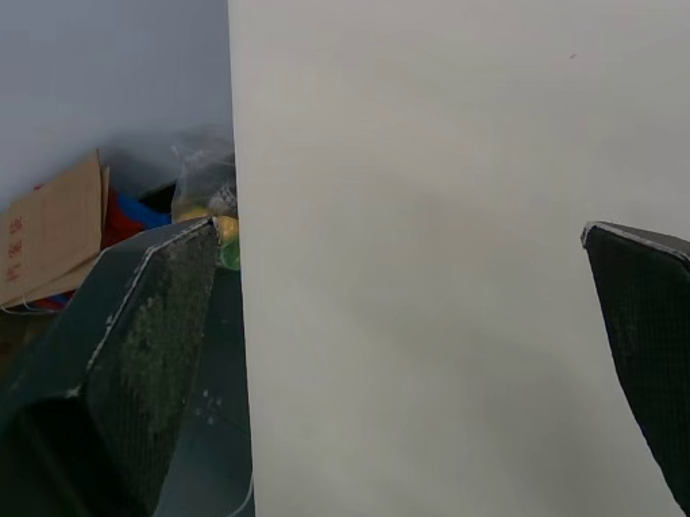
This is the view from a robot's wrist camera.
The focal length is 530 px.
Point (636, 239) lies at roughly 0.080 meters from the camera.
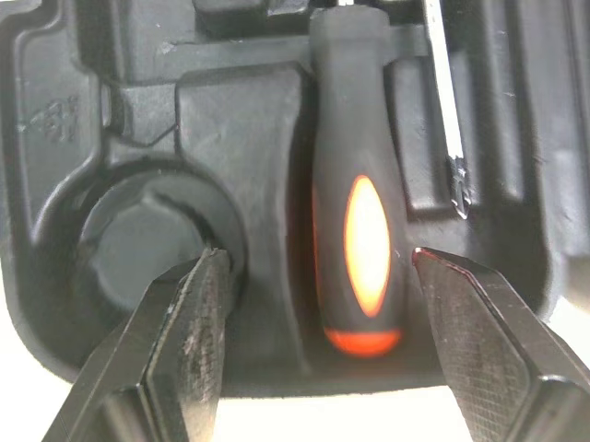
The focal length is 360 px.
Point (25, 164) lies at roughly 0.102 meters from the camera.
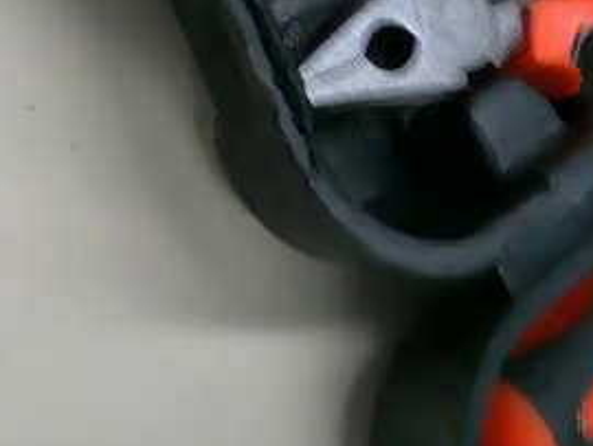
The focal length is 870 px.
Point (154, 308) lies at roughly 0.134 meters from the camera.
